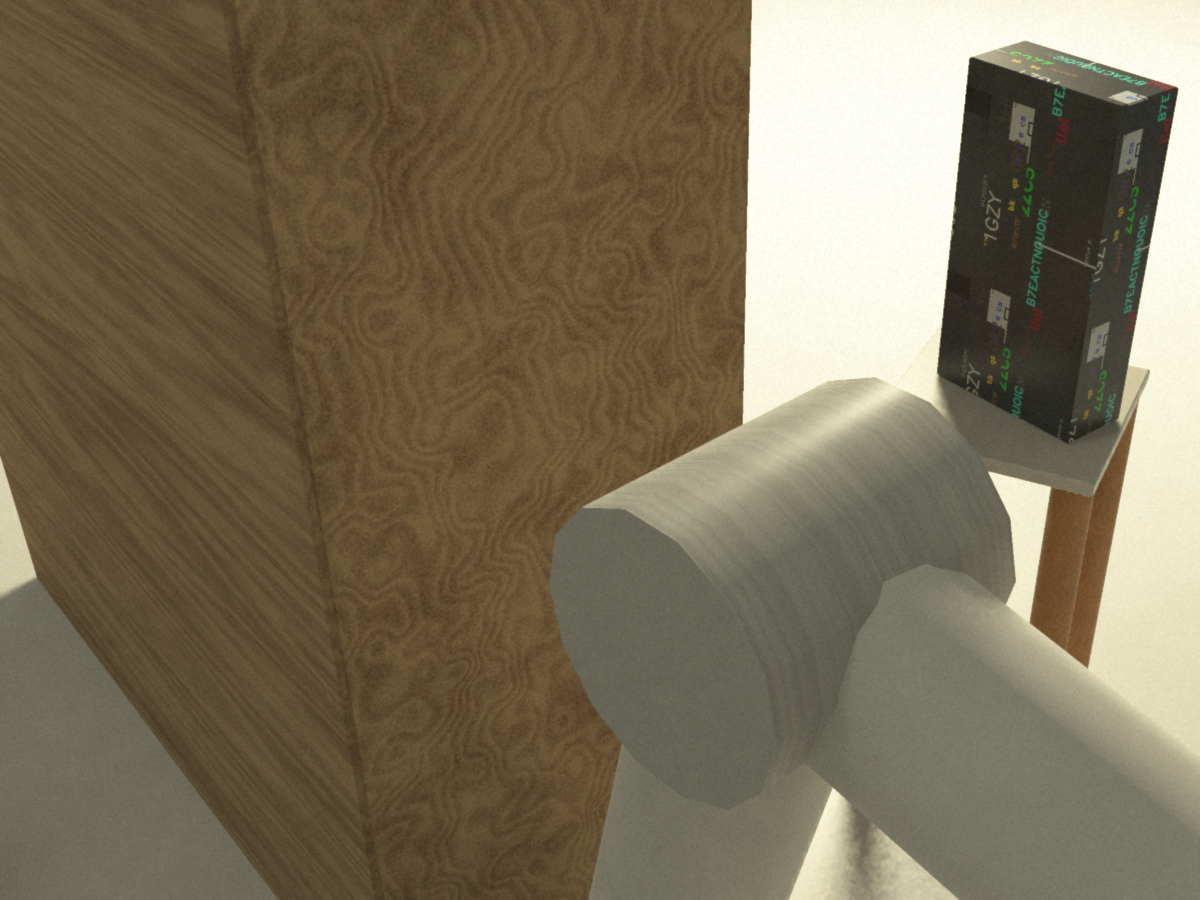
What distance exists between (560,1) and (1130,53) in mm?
1649

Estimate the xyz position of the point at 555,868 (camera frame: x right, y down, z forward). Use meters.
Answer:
(-0.022, 0.208, 0.742)

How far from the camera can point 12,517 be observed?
45.33 inches

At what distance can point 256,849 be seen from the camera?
827 millimetres

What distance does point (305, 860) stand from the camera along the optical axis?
747 mm

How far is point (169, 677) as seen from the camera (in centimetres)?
84.8

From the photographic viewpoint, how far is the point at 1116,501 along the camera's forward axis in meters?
0.838

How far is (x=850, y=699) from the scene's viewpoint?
368mm

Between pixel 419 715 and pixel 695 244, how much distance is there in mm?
230

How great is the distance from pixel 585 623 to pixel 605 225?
0.221 metres

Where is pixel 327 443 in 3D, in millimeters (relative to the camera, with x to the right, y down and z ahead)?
(-99, -2, 543)

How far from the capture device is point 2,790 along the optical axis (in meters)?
0.907

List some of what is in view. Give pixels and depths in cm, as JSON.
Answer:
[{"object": "box", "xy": [1051, 233], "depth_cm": 70.9}]

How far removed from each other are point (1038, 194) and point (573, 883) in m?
0.410

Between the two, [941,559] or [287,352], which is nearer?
[941,559]

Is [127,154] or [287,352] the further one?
[127,154]

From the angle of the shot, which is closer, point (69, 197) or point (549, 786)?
point (69, 197)

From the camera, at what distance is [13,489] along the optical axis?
1.032 metres
